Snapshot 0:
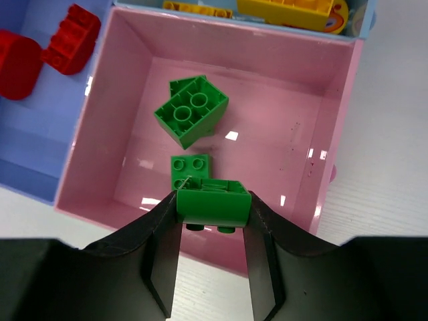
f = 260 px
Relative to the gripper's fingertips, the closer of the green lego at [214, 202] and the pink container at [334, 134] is the green lego.
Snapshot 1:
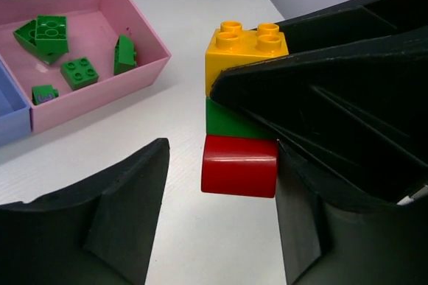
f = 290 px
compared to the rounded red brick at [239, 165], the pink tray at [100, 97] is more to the left in this shot.
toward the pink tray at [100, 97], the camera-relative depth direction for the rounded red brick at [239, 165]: farther
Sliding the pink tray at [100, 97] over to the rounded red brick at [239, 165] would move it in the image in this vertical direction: down.
